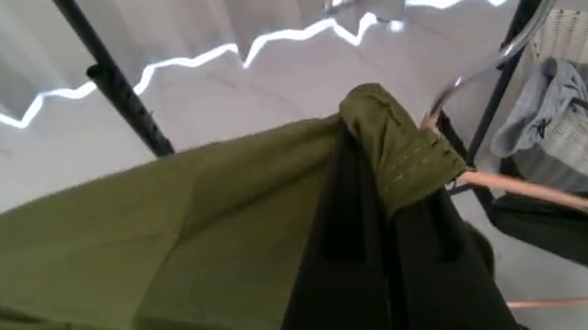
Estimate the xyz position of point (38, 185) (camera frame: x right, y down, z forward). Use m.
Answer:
(-0.780, 0.061, 1.419)

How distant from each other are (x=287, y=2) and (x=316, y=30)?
17.4 cm

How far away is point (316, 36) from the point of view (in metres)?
1.593

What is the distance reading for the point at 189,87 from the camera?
5.077 ft

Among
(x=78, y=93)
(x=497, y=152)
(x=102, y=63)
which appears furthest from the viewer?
(x=78, y=93)

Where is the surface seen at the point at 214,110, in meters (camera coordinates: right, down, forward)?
(-0.263, -0.184, 1.491)

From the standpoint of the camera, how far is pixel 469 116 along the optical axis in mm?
1360

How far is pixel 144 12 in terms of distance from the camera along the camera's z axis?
4.543ft

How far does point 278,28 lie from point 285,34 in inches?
1.25

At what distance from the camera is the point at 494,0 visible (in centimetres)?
158.6

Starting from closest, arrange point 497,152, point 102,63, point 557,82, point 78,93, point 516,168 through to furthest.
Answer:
1. point 102,63
2. point 557,82
3. point 497,152
4. point 516,168
5. point 78,93

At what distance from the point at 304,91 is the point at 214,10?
1.280 feet

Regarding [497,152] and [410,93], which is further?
[410,93]

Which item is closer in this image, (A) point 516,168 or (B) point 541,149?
(B) point 541,149

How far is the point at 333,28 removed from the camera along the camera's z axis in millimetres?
1590

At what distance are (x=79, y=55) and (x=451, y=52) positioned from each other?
124.8 centimetres

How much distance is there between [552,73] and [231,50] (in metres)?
1.087

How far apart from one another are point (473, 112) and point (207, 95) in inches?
35.11

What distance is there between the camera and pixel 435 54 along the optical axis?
149.8cm

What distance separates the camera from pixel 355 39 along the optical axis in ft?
5.145

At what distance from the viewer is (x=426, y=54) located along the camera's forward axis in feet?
4.931

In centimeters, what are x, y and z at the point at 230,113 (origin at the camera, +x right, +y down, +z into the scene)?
(-20.8, -17.4, 147.8)

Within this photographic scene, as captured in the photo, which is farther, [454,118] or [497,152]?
[454,118]
